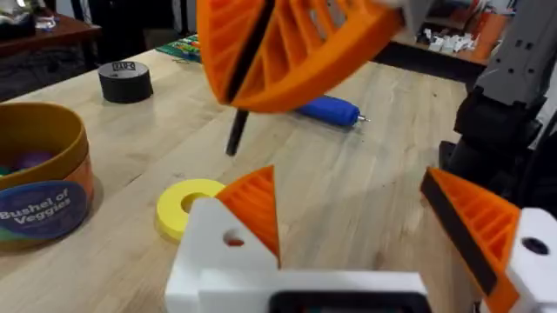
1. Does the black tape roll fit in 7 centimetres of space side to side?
no
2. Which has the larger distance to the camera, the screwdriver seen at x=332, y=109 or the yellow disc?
the screwdriver
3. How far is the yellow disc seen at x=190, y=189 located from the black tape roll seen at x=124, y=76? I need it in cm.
about 29.8 centimetres
